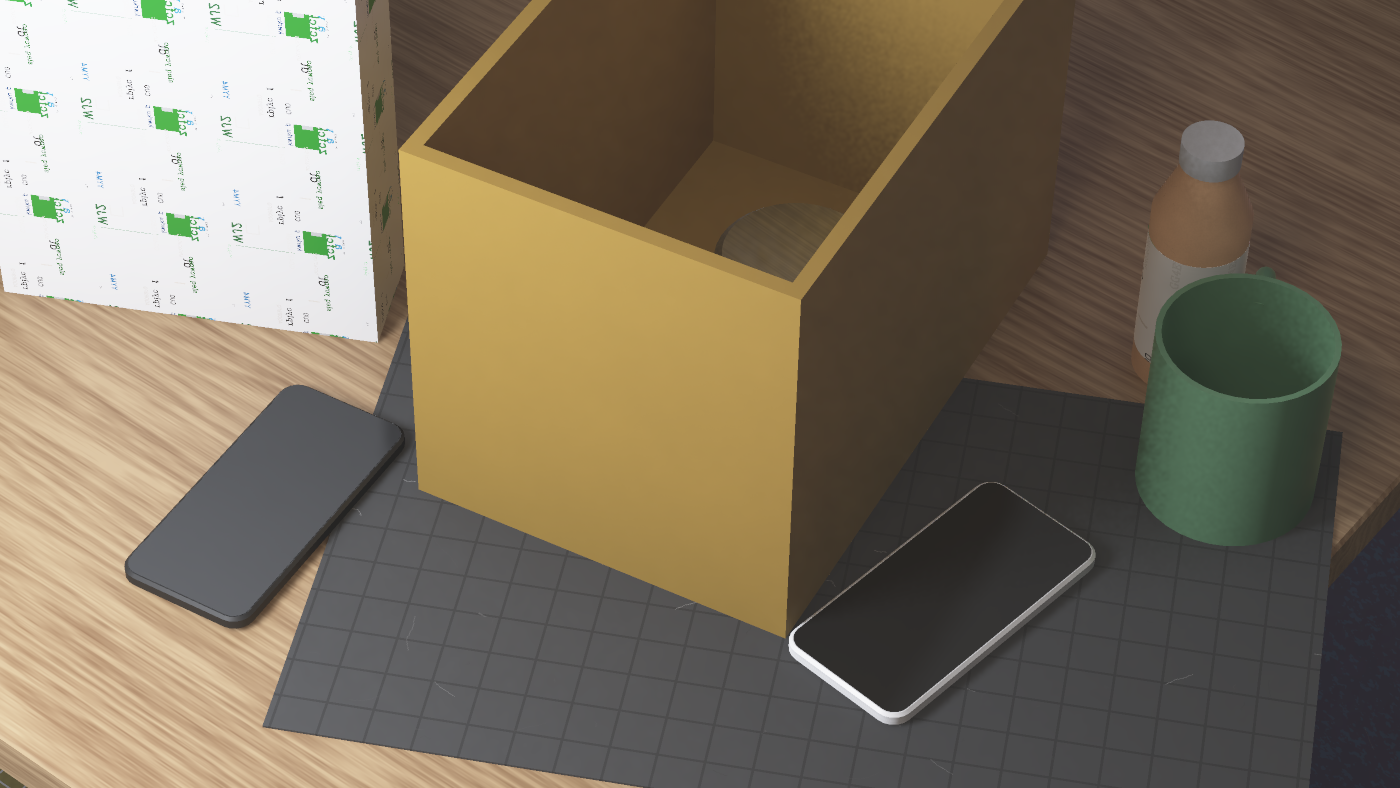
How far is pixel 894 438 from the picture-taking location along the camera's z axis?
1782 mm

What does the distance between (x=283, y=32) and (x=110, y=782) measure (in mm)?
357

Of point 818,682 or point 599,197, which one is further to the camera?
point 599,197

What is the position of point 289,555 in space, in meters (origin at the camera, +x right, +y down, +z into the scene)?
(-0.195, 0.077, 1.755)

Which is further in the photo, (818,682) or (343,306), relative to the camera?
(343,306)

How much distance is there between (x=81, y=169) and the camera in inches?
71.64

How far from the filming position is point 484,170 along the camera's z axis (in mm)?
1632

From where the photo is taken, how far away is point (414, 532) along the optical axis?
5.831 feet

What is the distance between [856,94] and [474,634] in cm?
36.7

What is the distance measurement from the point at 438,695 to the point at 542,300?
0.193 m

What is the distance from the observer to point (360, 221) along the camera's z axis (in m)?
1.811

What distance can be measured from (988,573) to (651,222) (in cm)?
29.6

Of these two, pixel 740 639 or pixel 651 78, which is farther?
pixel 651 78

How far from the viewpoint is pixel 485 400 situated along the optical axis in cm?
172.7

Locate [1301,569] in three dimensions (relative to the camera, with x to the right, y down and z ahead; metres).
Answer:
(0.288, 0.084, 1.768)

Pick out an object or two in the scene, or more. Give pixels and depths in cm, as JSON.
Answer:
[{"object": "mug", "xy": [1230, 442], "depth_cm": 172.9}]

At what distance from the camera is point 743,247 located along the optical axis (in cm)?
186.6

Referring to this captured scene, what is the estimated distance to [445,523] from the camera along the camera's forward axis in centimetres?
178.2
